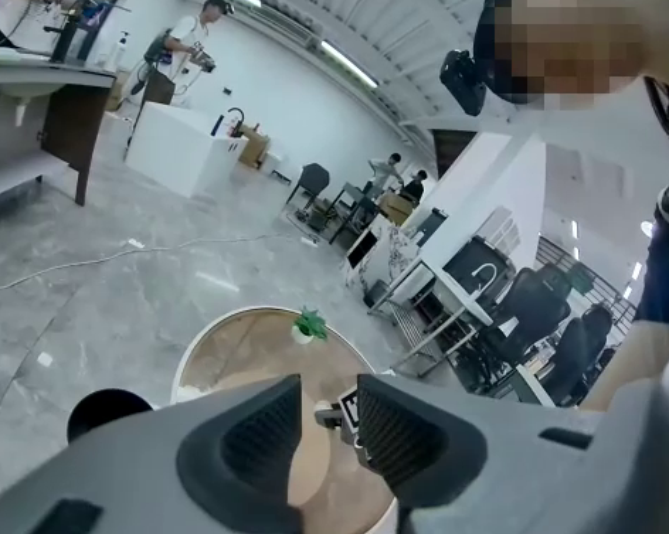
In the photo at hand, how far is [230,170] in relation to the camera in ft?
8.100

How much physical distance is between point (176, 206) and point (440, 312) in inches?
97.10

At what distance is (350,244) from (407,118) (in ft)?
10.118

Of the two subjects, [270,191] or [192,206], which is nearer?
[192,206]

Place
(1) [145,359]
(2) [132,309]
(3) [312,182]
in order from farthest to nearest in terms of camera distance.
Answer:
(3) [312,182] > (2) [132,309] > (1) [145,359]

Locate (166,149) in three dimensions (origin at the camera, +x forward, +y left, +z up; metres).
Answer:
(1.299, 1.308, 0.943)

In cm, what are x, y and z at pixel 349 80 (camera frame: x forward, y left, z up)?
(341.2, -31.9, 363.0)

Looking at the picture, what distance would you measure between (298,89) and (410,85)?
2144mm

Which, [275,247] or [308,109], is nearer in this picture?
[275,247]

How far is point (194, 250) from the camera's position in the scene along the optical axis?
1163mm

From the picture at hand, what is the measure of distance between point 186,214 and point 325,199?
3.816 m

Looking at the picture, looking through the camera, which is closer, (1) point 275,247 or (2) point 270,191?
(1) point 275,247

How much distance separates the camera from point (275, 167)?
408.2cm

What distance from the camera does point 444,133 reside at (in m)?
3.218

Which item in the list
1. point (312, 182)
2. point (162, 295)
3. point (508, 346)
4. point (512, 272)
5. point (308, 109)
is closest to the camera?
point (162, 295)

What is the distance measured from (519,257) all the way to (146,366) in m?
5.419

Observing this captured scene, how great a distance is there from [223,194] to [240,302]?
1468 mm

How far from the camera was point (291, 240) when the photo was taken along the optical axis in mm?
2226

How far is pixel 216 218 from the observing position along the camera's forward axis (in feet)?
5.207

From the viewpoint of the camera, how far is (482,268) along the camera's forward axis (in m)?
1.708

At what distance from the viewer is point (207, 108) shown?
332.2 centimetres

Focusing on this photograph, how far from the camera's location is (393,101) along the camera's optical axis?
3612 millimetres

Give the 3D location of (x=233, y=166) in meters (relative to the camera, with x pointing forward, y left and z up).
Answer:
(2.506, 1.316, 1.334)
